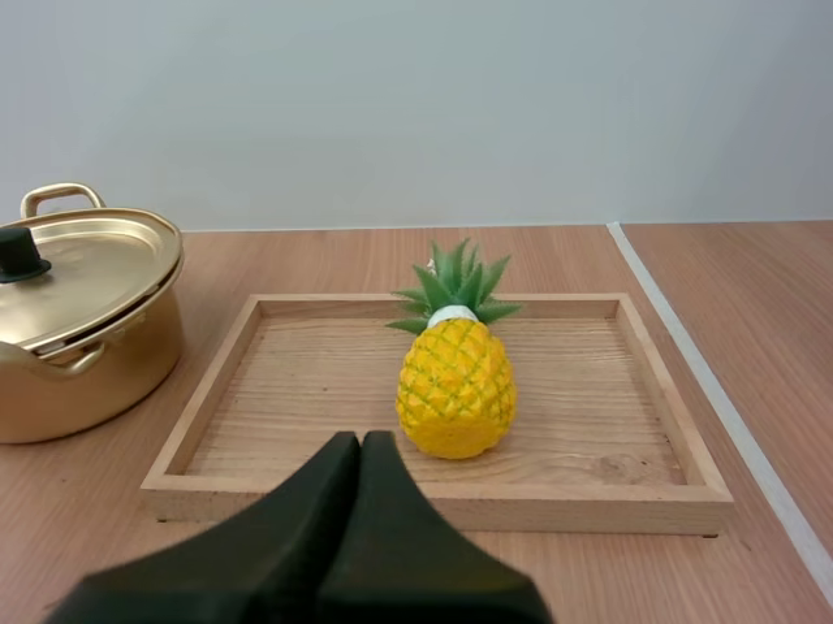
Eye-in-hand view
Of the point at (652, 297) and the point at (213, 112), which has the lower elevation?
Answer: the point at (652, 297)
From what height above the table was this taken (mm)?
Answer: 216 mm
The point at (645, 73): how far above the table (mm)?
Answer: 131 mm
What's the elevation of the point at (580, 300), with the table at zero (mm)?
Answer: 23 mm
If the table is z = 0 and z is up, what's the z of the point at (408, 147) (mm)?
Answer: 76 mm
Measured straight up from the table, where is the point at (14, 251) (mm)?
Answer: 92 mm
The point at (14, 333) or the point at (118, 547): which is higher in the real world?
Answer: the point at (14, 333)
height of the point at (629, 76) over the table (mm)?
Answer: 129 mm
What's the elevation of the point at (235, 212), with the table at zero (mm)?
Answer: 18 mm
